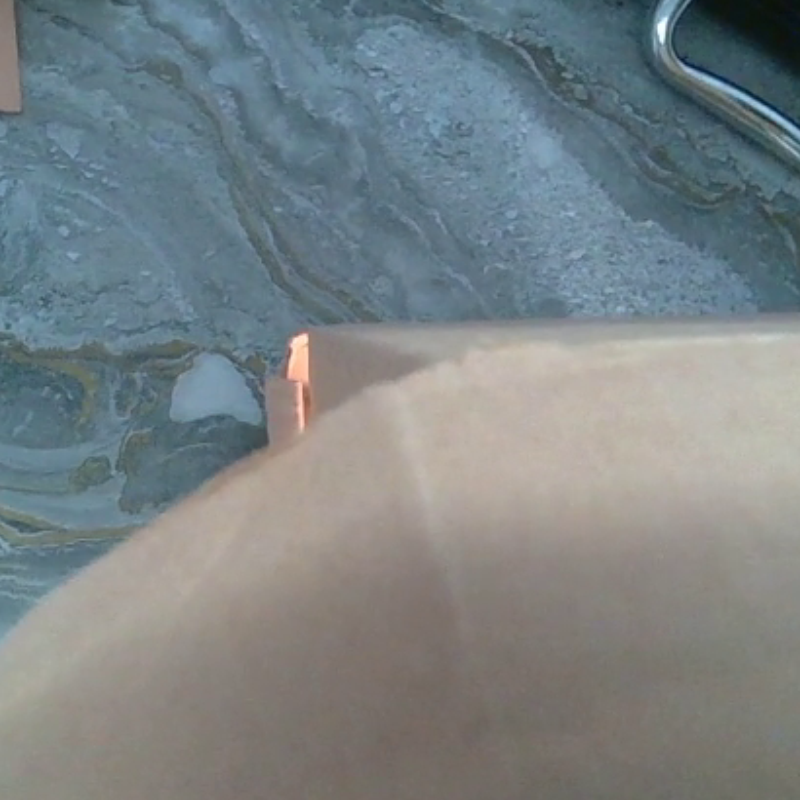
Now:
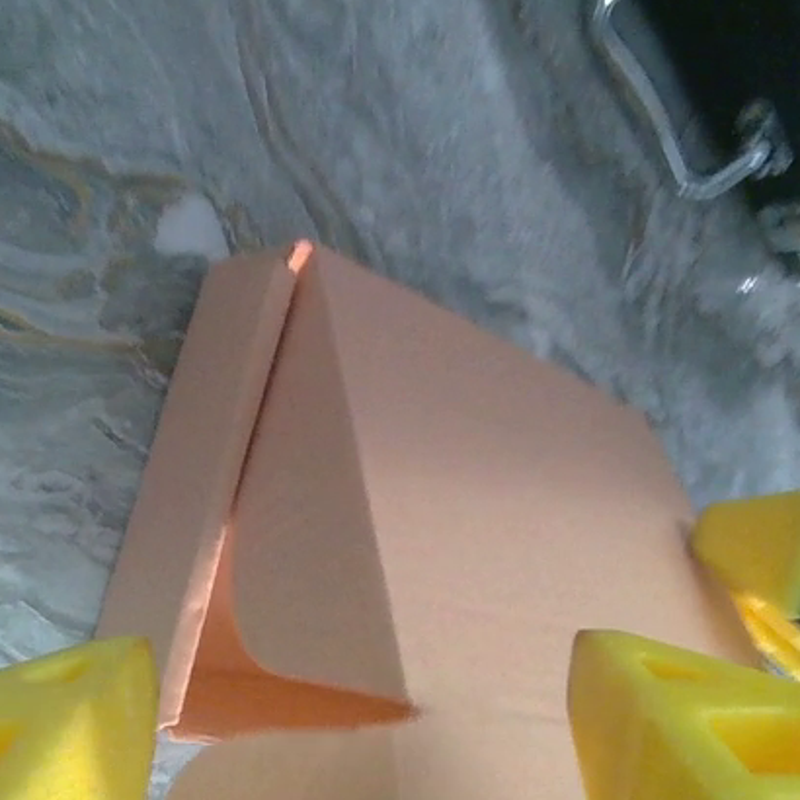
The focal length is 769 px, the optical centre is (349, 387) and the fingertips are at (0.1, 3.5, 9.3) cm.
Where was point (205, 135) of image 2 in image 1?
[212, 295]
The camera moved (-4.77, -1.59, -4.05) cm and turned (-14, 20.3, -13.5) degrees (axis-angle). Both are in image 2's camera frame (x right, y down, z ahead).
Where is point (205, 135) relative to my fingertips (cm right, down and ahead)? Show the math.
Match in image 1: (212, 295)
Lens distortion: small
Without the rotation = (212, 295) rotated by (14, -20.3, 13.5) degrees = (-66, -8)
Disparity in x = -66 - 205 = -271 px
Pixels from centre = -66 - 349 = -415 px
Depth = (focal length * move right - pixels from centre * move ahead) / disparity = (769 * (-4.77) - (-415) * (-4.05)) / (-271) = (-3668.13 - 1680.75) / (-271) = -5348.88 / (-271) = 19.7 cm
Right of the camera = (x - centre x) * depth / focal length = (205 - 349) * 19.7 / 769 = -3.7 cm
Down from the camera = (y - centre y) * depth / focal length = (135 - 387) * 19.7 / 769 = -6.5 cm
From the fingertips = (right, down, depth) - fingertips = (-3.7, -6.5, 19.7) - (0.1, 3.5, 9.3) = (-3.8, -10.0, 10.4) cm
Between the fingers? no
